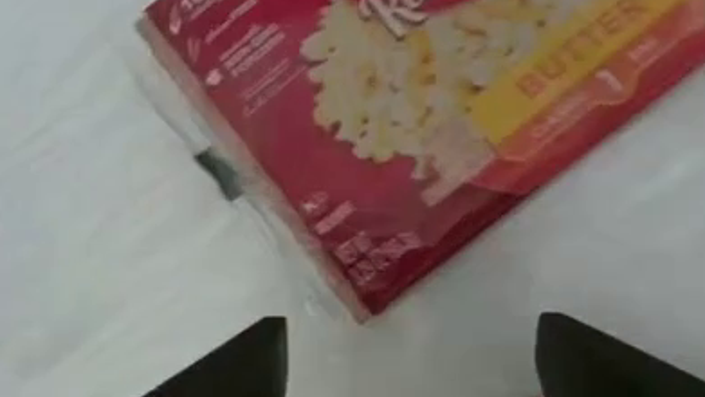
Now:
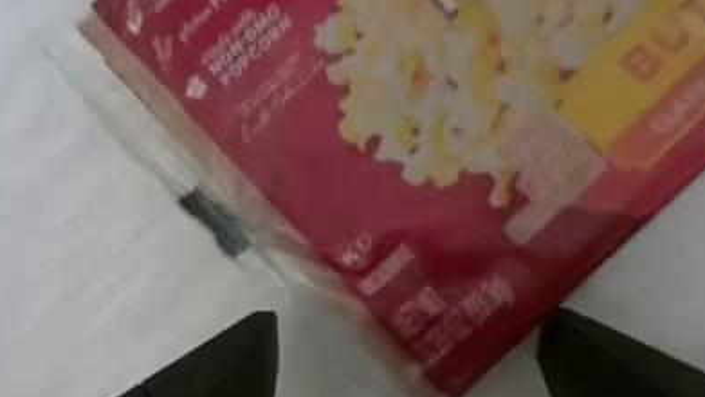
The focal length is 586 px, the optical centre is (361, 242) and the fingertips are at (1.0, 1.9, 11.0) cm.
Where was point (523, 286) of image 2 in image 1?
[428, 237]
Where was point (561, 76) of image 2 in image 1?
[472, 90]
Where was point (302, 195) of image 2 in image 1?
[282, 160]
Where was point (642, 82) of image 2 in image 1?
[529, 99]
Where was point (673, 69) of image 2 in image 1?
[551, 92]
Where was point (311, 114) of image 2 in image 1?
[293, 102]
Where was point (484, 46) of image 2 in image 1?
[419, 64]
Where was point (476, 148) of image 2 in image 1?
[407, 137]
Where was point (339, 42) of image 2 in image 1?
[318, 52]
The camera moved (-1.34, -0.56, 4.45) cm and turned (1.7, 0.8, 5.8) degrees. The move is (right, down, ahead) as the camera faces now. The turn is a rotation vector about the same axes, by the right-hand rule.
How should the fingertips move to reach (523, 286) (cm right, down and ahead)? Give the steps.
In image 1: (428, 237)
Lens distortion: small
Without the rotation = (428, 237) rotated by (-1.7, -0.8, -5.8) degrees = (420, 248)
Parallax in x = 420 − 523 = -103 px
Pixels from centre = 420 − 361 = 59 px
Depth = (focal length × move right − pixels from centre × move ahead) ÷ parallax = (586 × (-1.34) − 59 × 4.45) ÷ (-103) = (-785.24 − 262.55) ÷ (-103) = -1047.79 ÷ (-103) = 10.2 cm
Right of the camera = (x − centre x) × depth ÷ focal length = (523 − 361) × 10.2 ÷ 586 = 2.8 cm
Down from the camera = (y − centre y) × depth ÷ focal length = (286 − 242) × 10.2 ÷ 586 = 0.8 cm
From the fingertips = (right, down, depth) − fingertips = (2.8, 0.8, 10.2) − (1.0, 1.9, 11.0) = (1.8, -1.1, -0.8) cm
If I closed now, would that point be between the fingertips? maybe
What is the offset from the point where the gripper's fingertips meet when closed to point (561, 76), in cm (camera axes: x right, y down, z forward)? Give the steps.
In image 1: (472, 90)
Lens distortion: small
Without the rotation = (472, 90) rotated by (-1.7, -0.8, -5.8) degrees = (448, 99)
Parallax in x = 448 − 561 = -113 px
Pixels from centre = 448 − 361 = 87 px
Depth = (focal length × move right − pixels from centre × move ahead) ÷ parallax = (586 × (-1.34) − 87 × 4.45) ÷ (-113) = (-785.24 − 387.15) ÷ (-113) = -1172.39 ÷ (-113) = 10.4 cm
Right of the camera = (x − centre x) × depth ÷ focal length = (561 − 361) × 10.4 ÷ 586 = 3.5 cm
Down from the camera = (y − centre y) × depth ÷ focal length = (76 − 242) × 10.4 ÷ 586 = -2.9 cm
From the fingertips = (right, down, depth) − fingertips = (3.5, -2.9, 10.4) − (1.0, 1.9, 11.0) = (2.5, -4.8, -0.6) cm
If I closed now, would that point be between the fingertips? no
